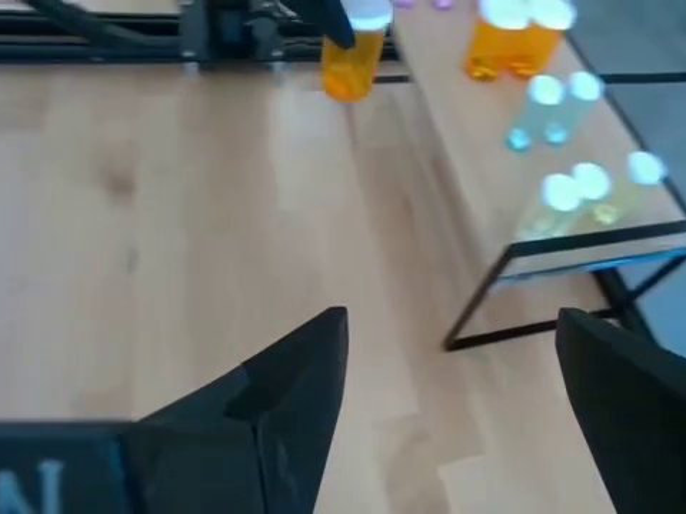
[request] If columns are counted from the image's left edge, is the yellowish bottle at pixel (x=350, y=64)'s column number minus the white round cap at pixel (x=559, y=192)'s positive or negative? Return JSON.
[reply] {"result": "negative"}
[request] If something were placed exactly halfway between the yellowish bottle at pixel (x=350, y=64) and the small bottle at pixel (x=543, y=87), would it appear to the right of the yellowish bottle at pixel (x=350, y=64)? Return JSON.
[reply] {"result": "yes"}
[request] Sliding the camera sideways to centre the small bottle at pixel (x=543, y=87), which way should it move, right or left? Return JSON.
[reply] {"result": "right"}
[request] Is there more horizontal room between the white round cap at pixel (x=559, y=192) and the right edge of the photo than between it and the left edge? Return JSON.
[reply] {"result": "no"}
